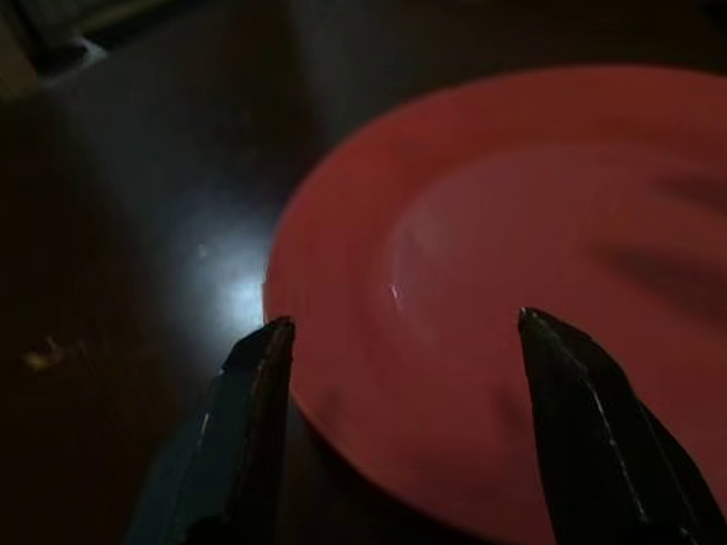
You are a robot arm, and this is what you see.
Operator: Estimate depth: pixel x=258, y=135. Give it in inches.
Robot: 13.7 inches
Operator: If I'm looking through this camera, how far away is pixel x=471, y=101 (inches)?
Robot: 11.0 inches
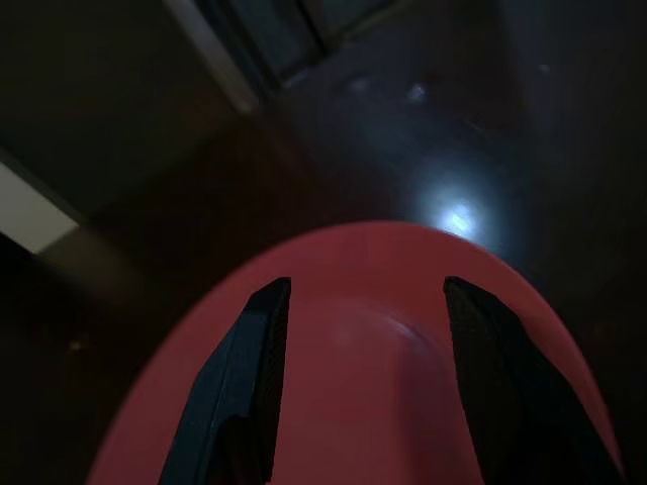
Operator: Estimate depth: pixel x=76, y=193. Give it in inches.
Robot: 38.7 inches
Operator: If I'm looking through this camera, how far away is pixel x=360, y=113 (inches)?
Robot: 14.9 inches
